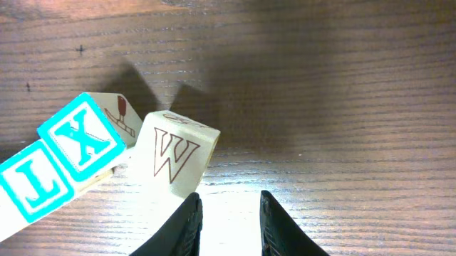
fingers -> the pale block at pixel [176, 142]: lateral, vertical, depth?
(a) right by 2.0 cm; down by 2.5 cm; forward by 1.3 cm (b) right by 2.0 cm; up by 2.5 cm; forward by 1.3 cm (c) left by 2.0 cm; up by 2.5 cm; forward by 1.3 cm (d) left by 2.0 cm; down by 2.5 cm; forward by 1.3 cm
(c) left by 2.0 cm; up by 2.5 cm; forward by 1.3 cm
